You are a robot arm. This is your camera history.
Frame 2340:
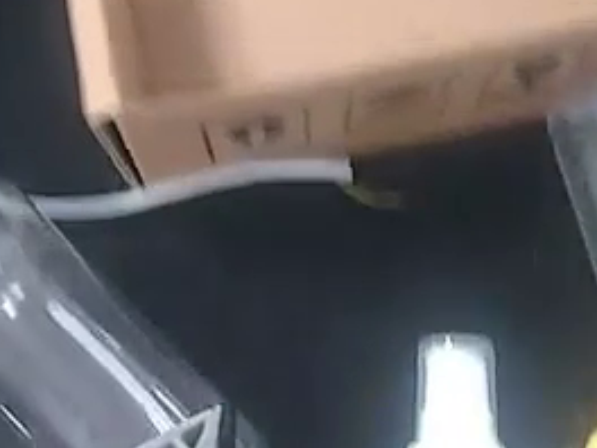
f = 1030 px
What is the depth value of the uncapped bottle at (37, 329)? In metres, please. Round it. 0.21 m
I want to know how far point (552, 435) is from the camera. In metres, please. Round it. 0.24 m
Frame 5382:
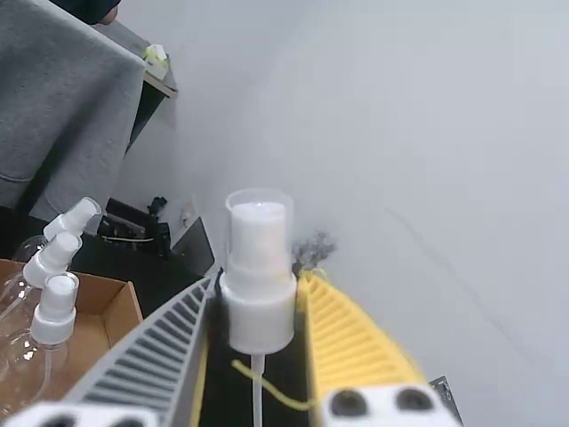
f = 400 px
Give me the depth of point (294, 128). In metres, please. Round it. 1.26 m
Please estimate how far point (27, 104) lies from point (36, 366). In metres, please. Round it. 0.45 m
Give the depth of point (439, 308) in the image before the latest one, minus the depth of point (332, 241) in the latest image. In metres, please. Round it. -0.78 m
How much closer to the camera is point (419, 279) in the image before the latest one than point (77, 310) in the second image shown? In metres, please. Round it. 0.17 m
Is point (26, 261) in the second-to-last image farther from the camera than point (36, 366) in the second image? No
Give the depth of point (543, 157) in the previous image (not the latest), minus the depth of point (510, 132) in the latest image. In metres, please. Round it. -0.52 m
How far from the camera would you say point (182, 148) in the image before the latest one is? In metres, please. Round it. 0.24 m
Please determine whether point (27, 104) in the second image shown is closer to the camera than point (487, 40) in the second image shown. Yes
